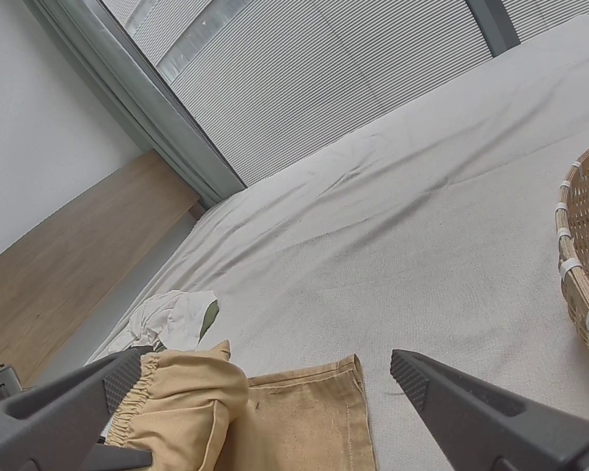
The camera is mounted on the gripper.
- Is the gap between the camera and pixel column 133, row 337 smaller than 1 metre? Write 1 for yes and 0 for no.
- 1
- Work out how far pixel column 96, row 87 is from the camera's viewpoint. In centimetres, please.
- around 110.0 centimetres
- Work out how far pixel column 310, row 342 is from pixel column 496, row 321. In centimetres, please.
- around 21.5 centimetres
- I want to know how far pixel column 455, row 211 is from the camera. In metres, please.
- around 0.350 metres
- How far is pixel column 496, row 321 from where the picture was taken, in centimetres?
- around 21.2 centimetres
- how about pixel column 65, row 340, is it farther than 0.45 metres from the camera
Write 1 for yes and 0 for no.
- 1
